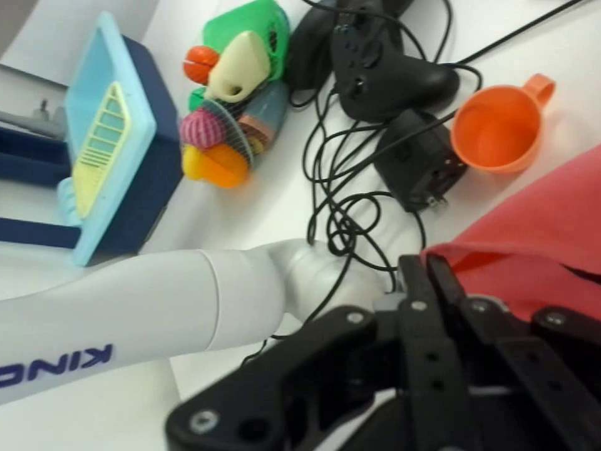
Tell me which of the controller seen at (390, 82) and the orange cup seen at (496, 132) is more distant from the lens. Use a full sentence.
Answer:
Of the two, the controller seen at (390, 82) and the orange cup seen at (496, 132), the farther is the controller.
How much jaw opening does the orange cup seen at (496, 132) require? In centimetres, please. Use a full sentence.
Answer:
A gripper closing on the orange cup seen at (496, 132) needs an opening of about 5.5 centimeters.
